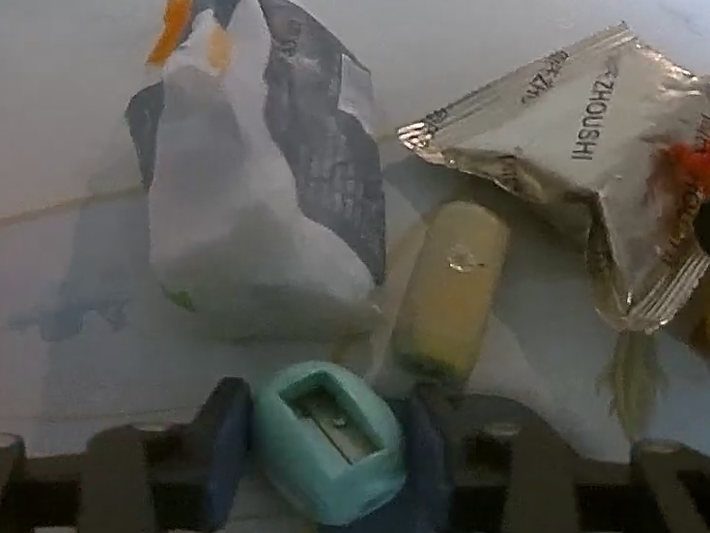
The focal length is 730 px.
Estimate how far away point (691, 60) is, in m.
0.28
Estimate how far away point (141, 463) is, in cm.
8.9
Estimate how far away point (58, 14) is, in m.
0.28
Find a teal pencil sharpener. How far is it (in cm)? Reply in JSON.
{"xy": [325, 435], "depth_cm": 13.5}
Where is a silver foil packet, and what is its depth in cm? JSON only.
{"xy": [577, 130], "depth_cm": 19.5}
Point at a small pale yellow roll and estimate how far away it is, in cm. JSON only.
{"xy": [453, 282], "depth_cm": 17.9}
